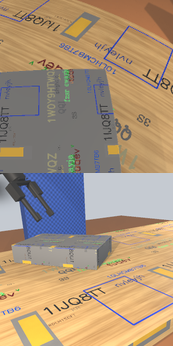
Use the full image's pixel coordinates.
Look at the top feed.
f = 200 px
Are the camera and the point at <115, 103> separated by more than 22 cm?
yes

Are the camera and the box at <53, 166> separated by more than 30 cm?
no

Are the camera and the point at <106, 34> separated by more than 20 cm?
yes

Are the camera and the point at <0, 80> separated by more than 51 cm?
no

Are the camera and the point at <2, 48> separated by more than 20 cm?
yes

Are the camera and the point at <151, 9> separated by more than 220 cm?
no

